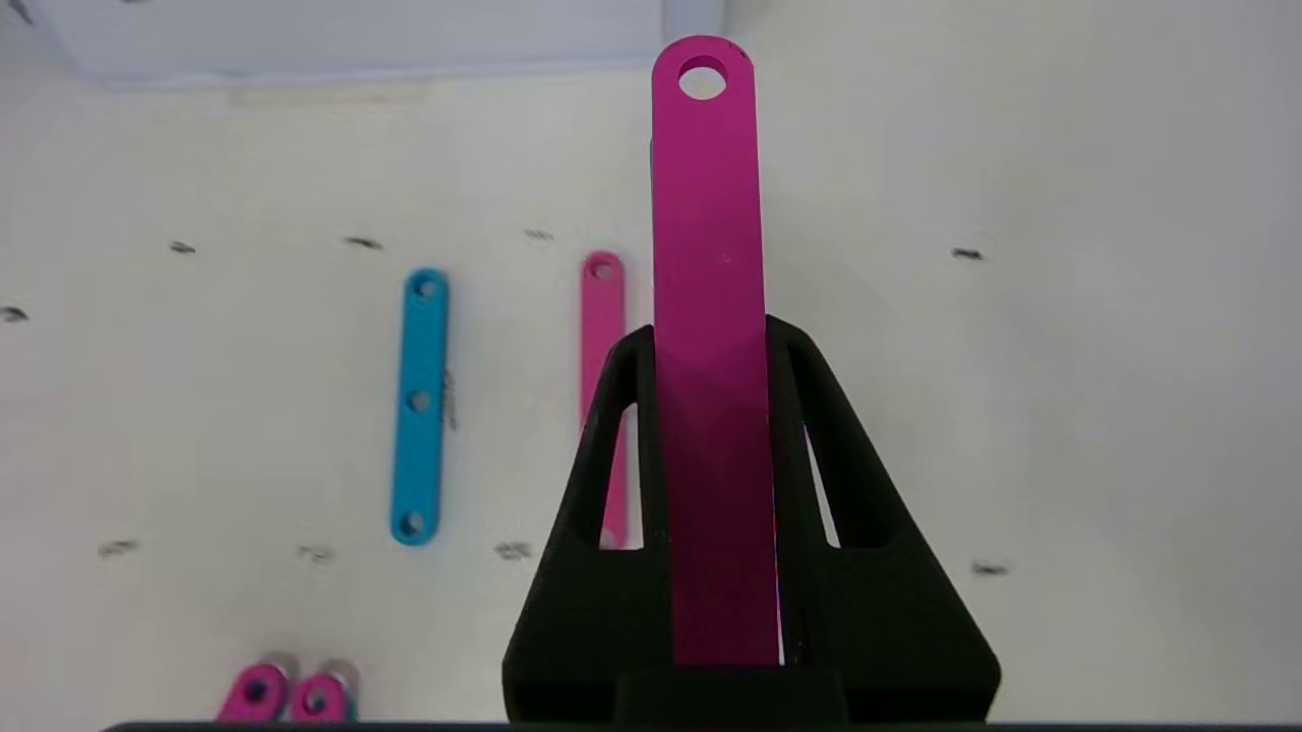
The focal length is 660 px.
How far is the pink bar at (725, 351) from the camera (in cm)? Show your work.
Physical size ≈ 2.1 cm
Endpoints: (655, 355), (767, 349)
Size in the image = √((767 - 655)² + (355 - 349)²) = 112 px
Depth = focal length · physical size / size in the image = 660 · 2.1 / 112 = 12.4 cm
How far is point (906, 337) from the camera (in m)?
0.271
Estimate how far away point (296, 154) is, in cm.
32.0
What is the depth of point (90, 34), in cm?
32.1
